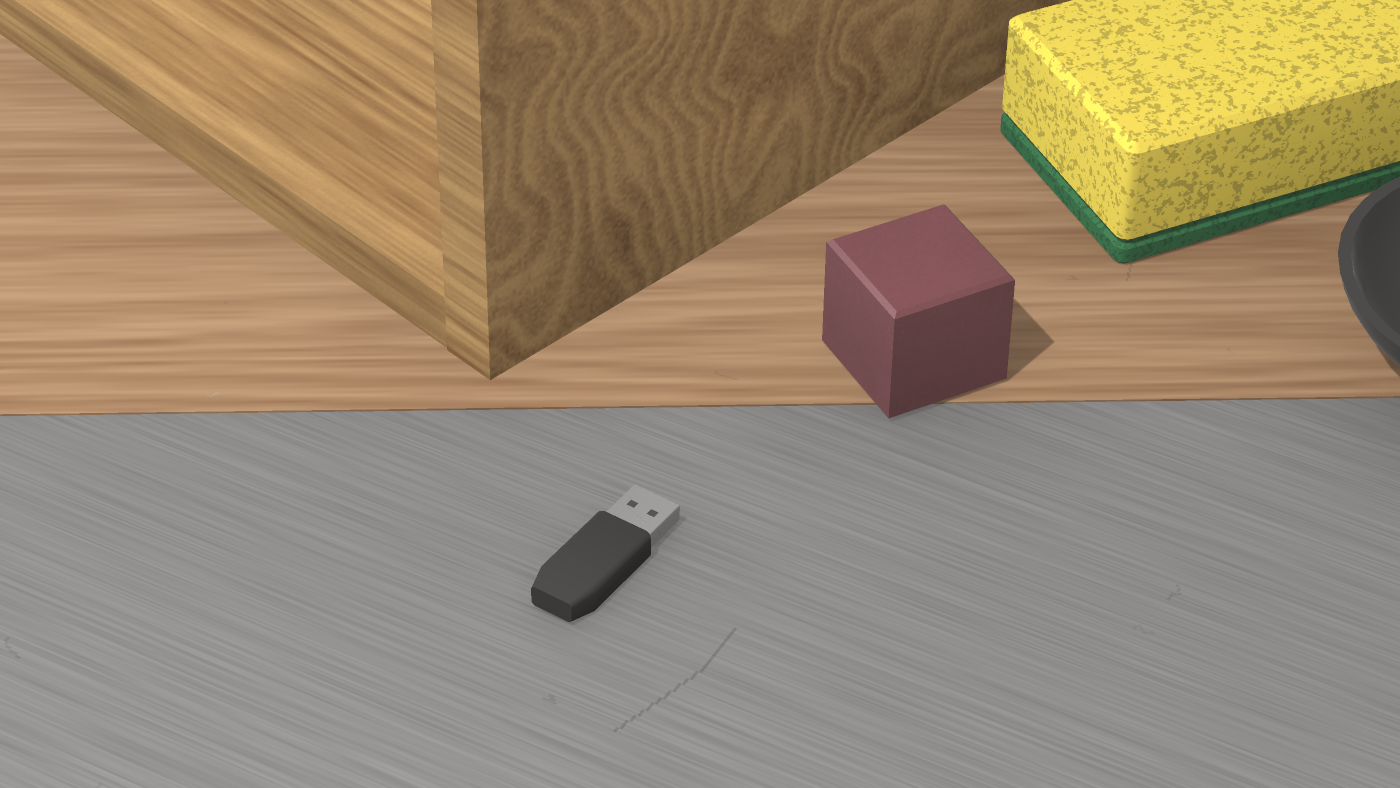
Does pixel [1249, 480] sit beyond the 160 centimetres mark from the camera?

No

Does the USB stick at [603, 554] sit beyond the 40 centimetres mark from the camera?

Yes

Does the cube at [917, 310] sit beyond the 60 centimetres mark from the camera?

Yes

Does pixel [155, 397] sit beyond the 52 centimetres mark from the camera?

Yes

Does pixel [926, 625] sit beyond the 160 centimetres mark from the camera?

No

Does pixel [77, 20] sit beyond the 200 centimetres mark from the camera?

No

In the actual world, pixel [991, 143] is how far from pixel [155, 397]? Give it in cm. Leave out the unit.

21.8

